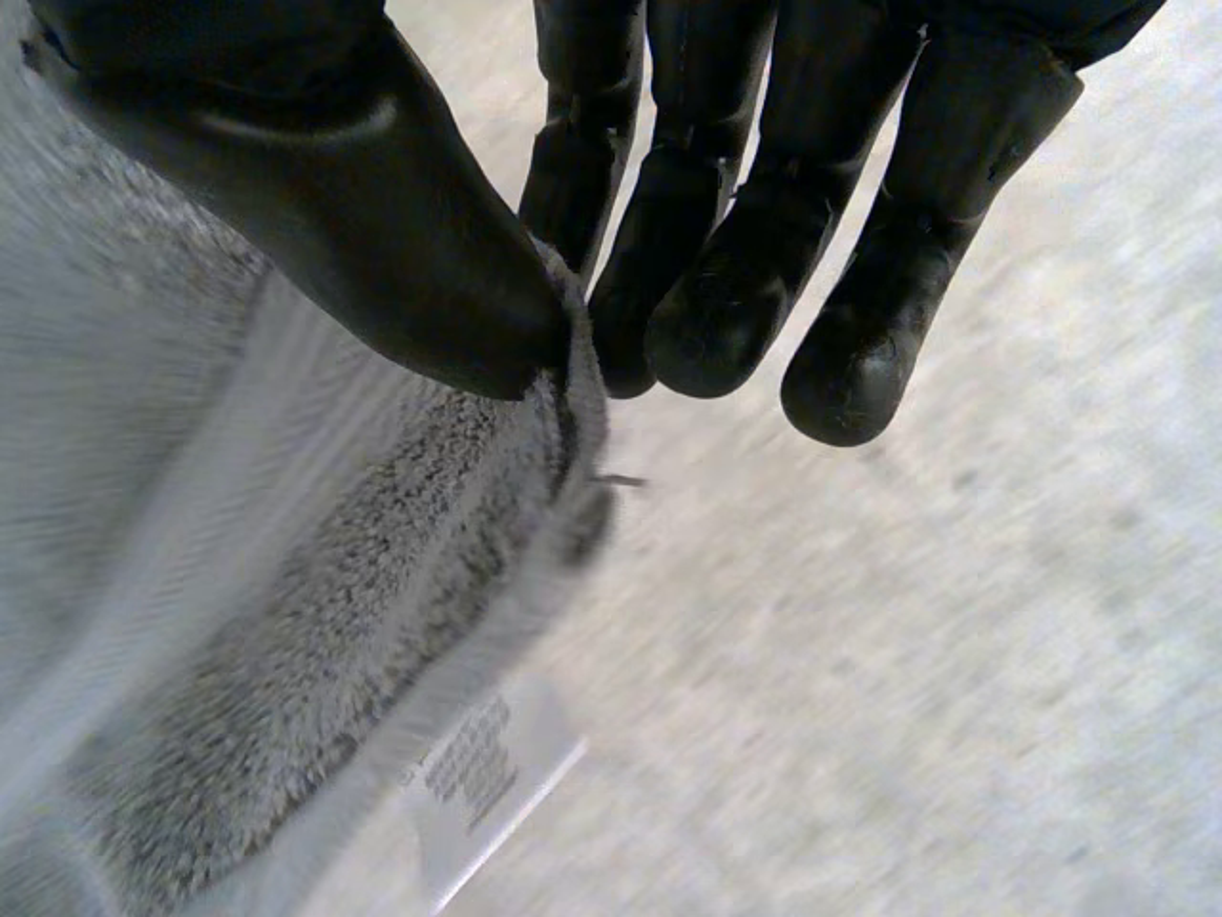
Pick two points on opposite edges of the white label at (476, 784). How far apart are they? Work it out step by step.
Real size ≈ 13.8 cm
Edge pixels: (420, 846), (556, 696)
Size in the image = √((556 − 420)² + (846 − 696)²) = 202 px
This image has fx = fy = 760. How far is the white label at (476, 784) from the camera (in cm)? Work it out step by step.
Depth = focal length × real size / size in the image = 760 × 13.8 / 202 = 51.9 cm
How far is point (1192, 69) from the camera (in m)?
0.548
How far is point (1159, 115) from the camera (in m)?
0.545
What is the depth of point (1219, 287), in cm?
52.2
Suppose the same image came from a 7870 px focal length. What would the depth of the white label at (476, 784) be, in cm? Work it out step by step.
Depth = focal length × real size / size in the image = 7870 × 13.8 / 202 = 537.7 cm
